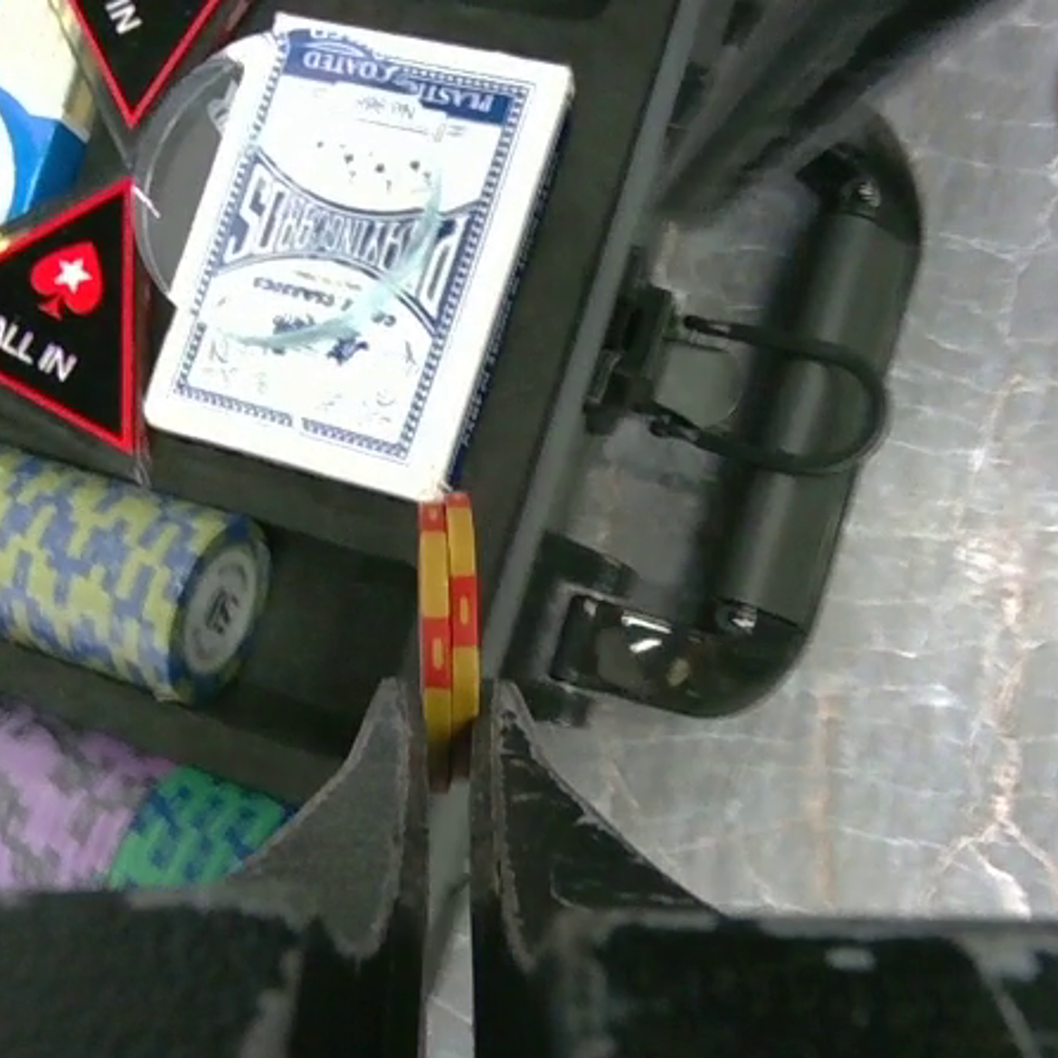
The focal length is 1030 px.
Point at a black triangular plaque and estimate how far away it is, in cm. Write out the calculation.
Position in the image: (29, 314)
Edge pixels: (7, 245), (125, 451)
Size in pixels = sqrt((125 - 7)^2 + (451 - 245)^2) = 237 px
Real size ≈ 5.1 cm
Distance from the camera = focal length * real size / size in pixels = 1030 * 5.1 / 237 = 22.2 cm
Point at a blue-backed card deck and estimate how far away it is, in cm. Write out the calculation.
Position in the image: (366, 214)
Edge pixels: (201, 203), (512, 291)
Size in pixels = sqrt((512 - 201)^2 + (291 - 203)^2) = 323 px
Real size ≈ 6.6 cm
Distance from the camera = focal length * real size / size in pixels = 1030 * 6.6 / 323 = 21.0 cm
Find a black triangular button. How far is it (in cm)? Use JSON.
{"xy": [148, 48], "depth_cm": 21.5}
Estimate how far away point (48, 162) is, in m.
0.22
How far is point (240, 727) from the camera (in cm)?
20.6
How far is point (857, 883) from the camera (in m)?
0.23
